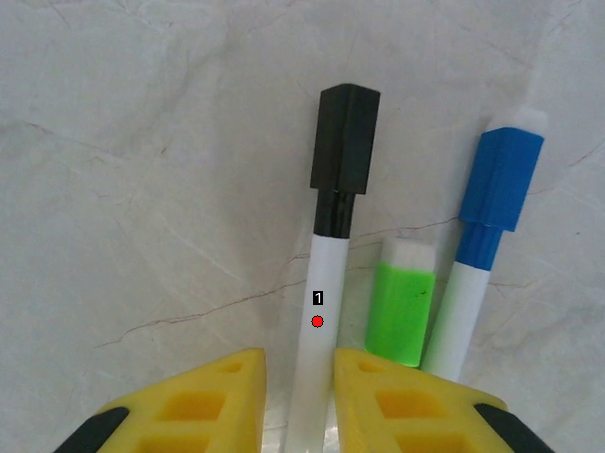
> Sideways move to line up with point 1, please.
right 0.4 cm
